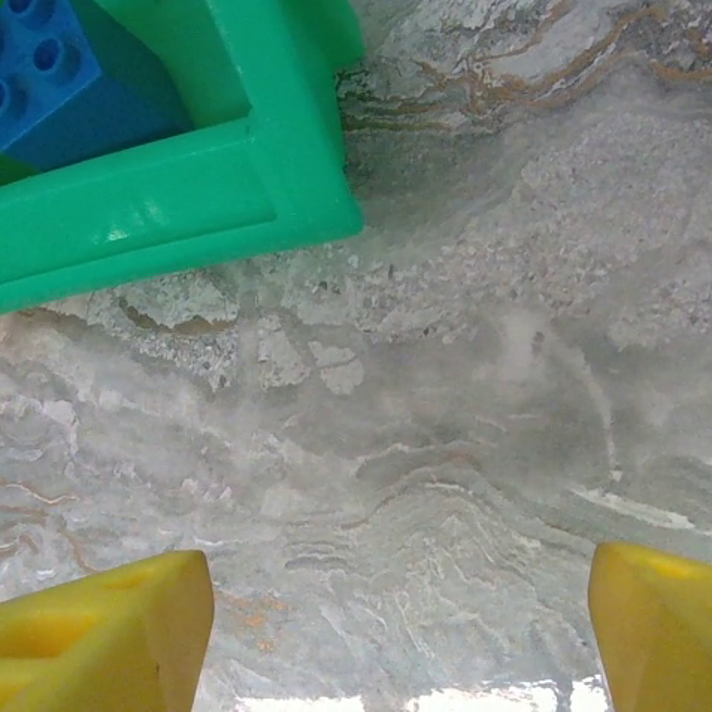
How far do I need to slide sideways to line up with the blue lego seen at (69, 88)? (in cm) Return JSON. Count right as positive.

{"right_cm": -7.1}

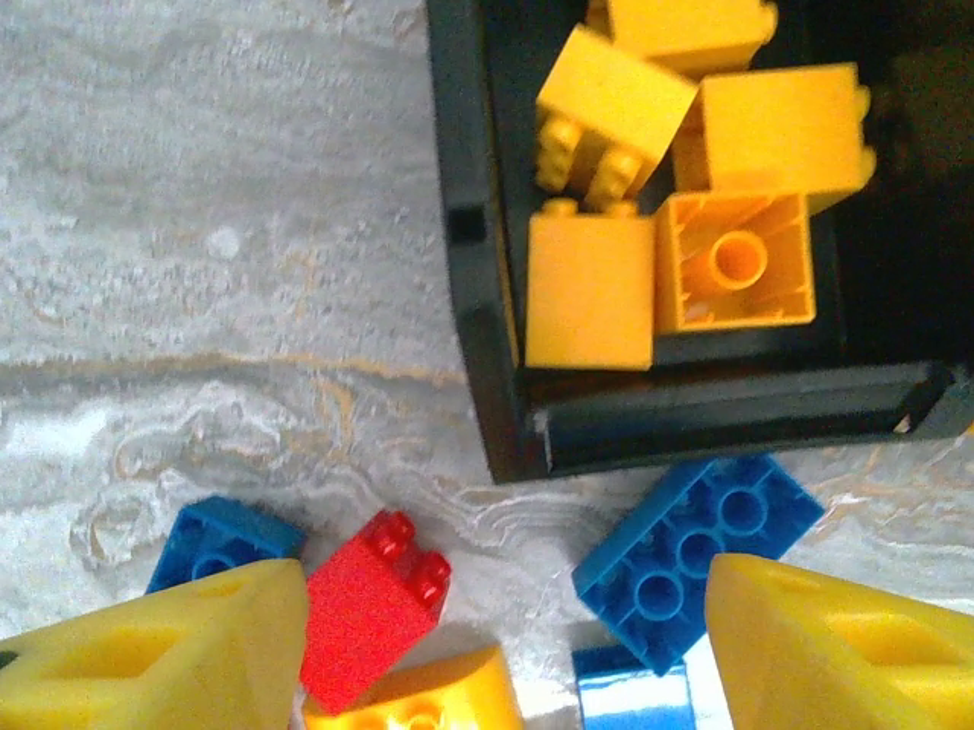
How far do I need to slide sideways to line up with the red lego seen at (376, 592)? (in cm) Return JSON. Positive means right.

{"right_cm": -3.2}

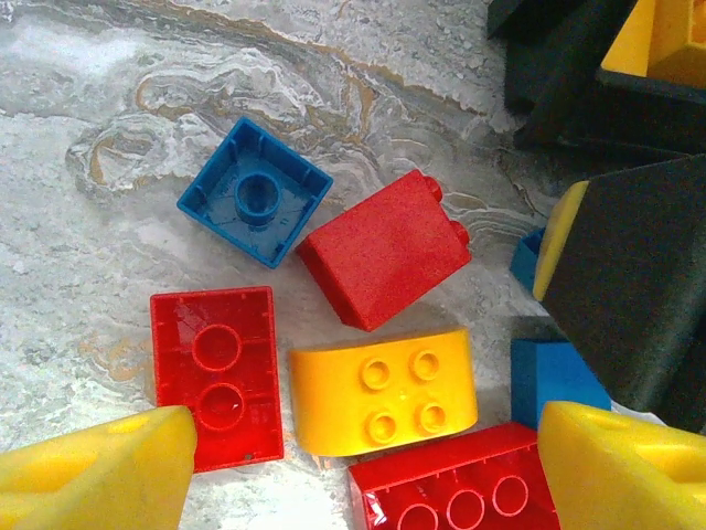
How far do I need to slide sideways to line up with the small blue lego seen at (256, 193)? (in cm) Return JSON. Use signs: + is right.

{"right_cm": -3.3}

